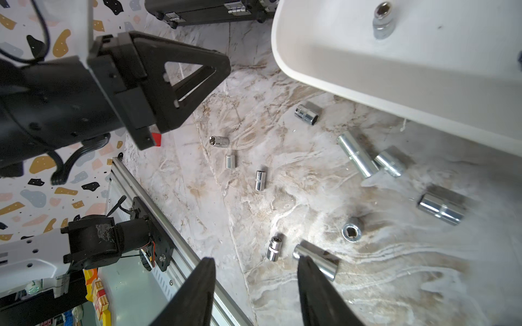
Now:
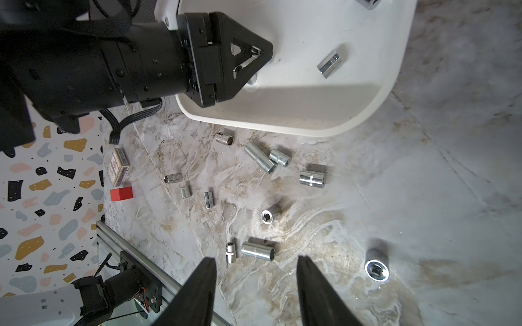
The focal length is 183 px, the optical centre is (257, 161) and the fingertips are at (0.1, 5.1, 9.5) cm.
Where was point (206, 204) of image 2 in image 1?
[256, 184]
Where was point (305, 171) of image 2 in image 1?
[433, 195]
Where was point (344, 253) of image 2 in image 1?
[449, 312]
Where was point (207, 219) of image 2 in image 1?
[250, 200]
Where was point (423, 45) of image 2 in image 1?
out of view
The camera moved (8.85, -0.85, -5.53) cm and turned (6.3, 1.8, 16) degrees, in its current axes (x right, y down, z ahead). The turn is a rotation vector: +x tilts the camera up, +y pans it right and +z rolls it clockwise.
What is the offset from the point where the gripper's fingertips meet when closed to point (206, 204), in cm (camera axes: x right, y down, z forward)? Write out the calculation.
Match in image 1: (256, 184)
Lens distortion: small
With the camera's turn undone = (256, 184) rotated by (-6.3, -1.8, -16) degrees = (260, 205)
Parallax in x = 260 − 206 = 54 px
Pixels from centre = 260 − 257 = 3 px
Depth = (focal length × move right − pixels from centre × move ahead) ÷ parallax = (183 × 8.85 − 3 × (-5.53)) ÷ 54 = (1619.55 − (-16.59)) ÷ 54 = 1636.14 ÷ 54 = 30.3 cm
Right of the camera ≈ -8.5 cm
Down from the camera ≈ 6.6 cm
Offset = (right, down, depth) − fingertips = (-8.5, 6.6, 30.3) − (0.1, 5.1, 9.5) = (-8.6, 1.5, 20.8) cm
Between the fingers? no
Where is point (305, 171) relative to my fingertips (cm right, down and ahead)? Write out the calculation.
Match in image 1: (433, 195)
Lens distortion: small
With the camera's turn undone = (433, 195) rotated by (-6.3, -1.8, -16) degrees = (429, 166)
Parallax in x = 429 − 305 = 124 px
Pixels from centre = 429 − 257 = 172 px
Depth = (focal length × move right − pixels from centre × move ahead) ÷ parallax = (183 × 8.85 − 172 × (-5.53)) ÷ 124 = (1619.55 − (-951.16)) ÷ 124 = 2570.71 ÷ 124 = 20.7 cm
Right of the camera = (x − centre x) × depth ÷ focal length = (305 − 257) × 20.7 ÷ 183 = 5.4 cm
Down from the camera = (y − centre y) × depth ÷ focal length = (171 − 161) × 20.7 ÷ 183 = 1.1 cm
Offset = (right, down, depth) − fingertips = (5.4, 1.1, 20.7) − (0.1, 5.1, 9.5) = (5.3, -4.0, 11.2) cm
Between the fingers? no
